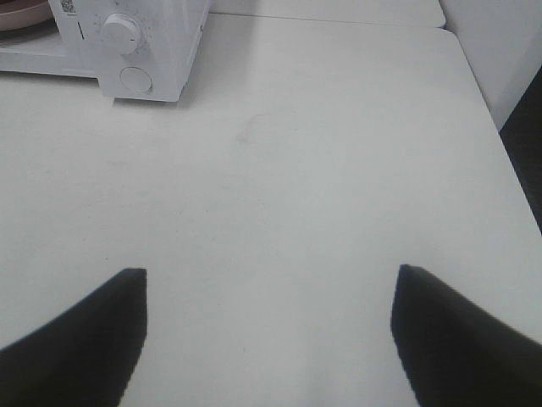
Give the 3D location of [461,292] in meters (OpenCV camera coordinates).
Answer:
(0.174, 0.097, 0.387)

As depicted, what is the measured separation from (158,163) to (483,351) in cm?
43.5

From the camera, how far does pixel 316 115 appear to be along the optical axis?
0.538 m

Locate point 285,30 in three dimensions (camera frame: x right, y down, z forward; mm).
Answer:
(23, -242, 661)

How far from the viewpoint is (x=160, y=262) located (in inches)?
15.60

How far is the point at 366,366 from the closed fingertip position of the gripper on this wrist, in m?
0.260

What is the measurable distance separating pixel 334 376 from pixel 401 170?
24.3 centimetres

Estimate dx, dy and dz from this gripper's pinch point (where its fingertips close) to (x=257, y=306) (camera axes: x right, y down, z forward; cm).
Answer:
(-1.2, 7.4, 25.1)

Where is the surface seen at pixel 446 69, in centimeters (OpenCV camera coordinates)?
(25.3, -16.8, 61.3)

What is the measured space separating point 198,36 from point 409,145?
322 mm

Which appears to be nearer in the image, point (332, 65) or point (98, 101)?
point (98, 101)

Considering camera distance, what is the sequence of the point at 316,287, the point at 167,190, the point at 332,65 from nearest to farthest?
the point at 316,287, the point at 167,190, the point at 332,65

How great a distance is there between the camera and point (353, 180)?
1.540 ft

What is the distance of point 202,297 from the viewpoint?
37.6cm

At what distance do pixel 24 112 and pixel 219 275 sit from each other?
33.2cm

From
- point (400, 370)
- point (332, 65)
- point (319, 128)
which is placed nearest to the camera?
point (400, 370)

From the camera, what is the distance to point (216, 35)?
645 mm

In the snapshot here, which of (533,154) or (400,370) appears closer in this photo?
(400,370)

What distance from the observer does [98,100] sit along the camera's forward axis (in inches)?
21.21

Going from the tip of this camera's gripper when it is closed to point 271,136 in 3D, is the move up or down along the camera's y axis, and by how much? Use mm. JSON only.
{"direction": "up", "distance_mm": 92}

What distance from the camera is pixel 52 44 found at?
529 mm

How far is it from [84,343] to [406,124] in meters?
0.510

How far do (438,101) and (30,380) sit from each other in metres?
0.581

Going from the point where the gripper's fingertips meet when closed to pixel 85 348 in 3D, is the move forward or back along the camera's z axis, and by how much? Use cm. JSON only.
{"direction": "back", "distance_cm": 3.8}

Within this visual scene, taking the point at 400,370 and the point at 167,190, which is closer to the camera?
the point at 400,370

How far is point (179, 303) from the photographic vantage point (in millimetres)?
371

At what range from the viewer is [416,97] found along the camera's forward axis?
0.570m
